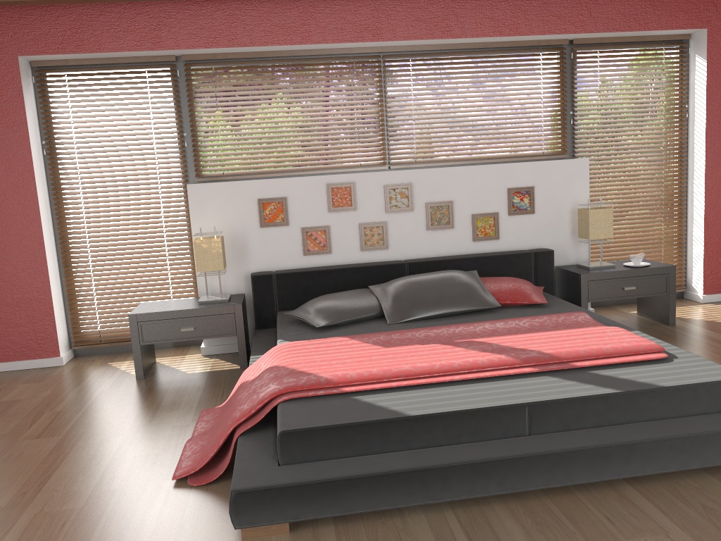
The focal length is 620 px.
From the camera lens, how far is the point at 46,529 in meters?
2.24

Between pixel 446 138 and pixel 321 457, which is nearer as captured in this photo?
pixel 321 457

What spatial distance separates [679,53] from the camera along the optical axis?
191 inches

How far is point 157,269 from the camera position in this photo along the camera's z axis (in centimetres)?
458

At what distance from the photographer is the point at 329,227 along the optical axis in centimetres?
442

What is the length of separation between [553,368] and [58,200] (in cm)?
356

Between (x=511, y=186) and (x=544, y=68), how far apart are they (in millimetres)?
989

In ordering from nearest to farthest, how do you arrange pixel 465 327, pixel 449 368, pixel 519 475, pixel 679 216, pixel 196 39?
pixel 519 475, pixel 449 368, pixel 465 327, pixel 196 39, pixel 679 216

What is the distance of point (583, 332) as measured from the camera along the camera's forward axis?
301 centimetres

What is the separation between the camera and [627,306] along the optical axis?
16.6 ft

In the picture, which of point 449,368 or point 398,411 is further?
point 449,368

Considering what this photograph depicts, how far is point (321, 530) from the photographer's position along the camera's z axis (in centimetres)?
212

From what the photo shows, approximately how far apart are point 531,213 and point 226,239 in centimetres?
221

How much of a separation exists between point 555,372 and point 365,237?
6.90 feet

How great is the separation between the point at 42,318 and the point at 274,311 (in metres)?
1.63

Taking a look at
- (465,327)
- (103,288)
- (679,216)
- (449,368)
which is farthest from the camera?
(679,216)

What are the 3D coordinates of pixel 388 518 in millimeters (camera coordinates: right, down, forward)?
(96, 860, 2163)

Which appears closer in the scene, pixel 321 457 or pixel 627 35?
pixel 321 457

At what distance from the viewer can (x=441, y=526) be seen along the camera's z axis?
2.09 metres

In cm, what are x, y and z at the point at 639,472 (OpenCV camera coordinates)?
(100, 72, 223)

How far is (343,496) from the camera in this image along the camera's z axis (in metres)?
2.09

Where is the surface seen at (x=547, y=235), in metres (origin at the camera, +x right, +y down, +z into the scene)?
(1.39, -0.26, 4.64)

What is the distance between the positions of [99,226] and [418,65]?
8.51 feet
